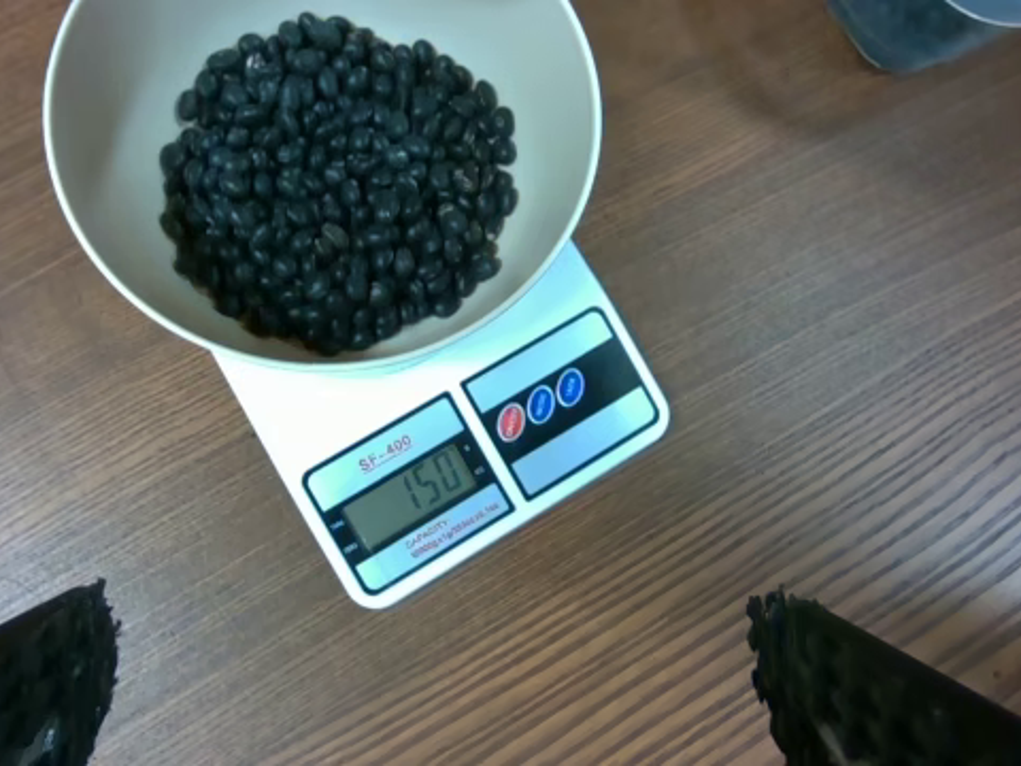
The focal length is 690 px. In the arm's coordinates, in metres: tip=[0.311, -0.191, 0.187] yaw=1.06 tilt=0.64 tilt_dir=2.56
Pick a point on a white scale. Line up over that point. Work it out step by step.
White scale: at (596, 435)
Spot straight below the gripper: (423, 554)
Offset right in the image ~ 0.071 m
Offset up in the image ~ 0.048 m
Image right, in the arm's axes = (cos(yaw), sin(yaw)) = (cos(1.06), sin(1.06)) = (0.489, 0.872)
Image up, in the arm's axes = (-sin(yaw), cos(yaw)) = (-0.872, 0.489)
Move = offset right * image right + offset up * image up = 0.071 * (0.489, 0.872) + 0.048 * (-0.872, 0.489) = (-0.007, 0.085) m
New position = tip + move = (0.311, -0.191) + (-0.007, 0.085) = (0.304, -0.106) m
Distance to move = sqrt((-0.007)**2 + 0.085**2) = 0.085 m
Lined up already (within 0.02 m)? 0.085 >= 0.02, so no
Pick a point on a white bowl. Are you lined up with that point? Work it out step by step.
White bowl: at (88, 213)
Spot straight below the gripper: (423, 554)
Offset right in the image ~ -0.103 m
Offset up in the image ~ 0.102 m
Image right, in the arm's axes = (cos(yaw), sin(yaw)) = (cos(1.06), sin(1.06)) = (0.489, 0.872)
Image up, in the arm's axes = (-sin(yaw), cos(yaw)) = (-0.872, 0.489)
Move = offset right * image right + offset up * image up = -0.103 * (0.489, 0.872) + 0.102 * (-0.872, 0.489) = (-0.139, -0.040) m
New position = tip + move = (0.311, -0.191) + (-0.139, -0.040) = (0.172, -0.231) m
Distance to move = sqrt((-0.139)**2 + (-0.040)**2) = 0.145 m
Lined up (within 0.02 m)? 0.145 >= 0.02, so no
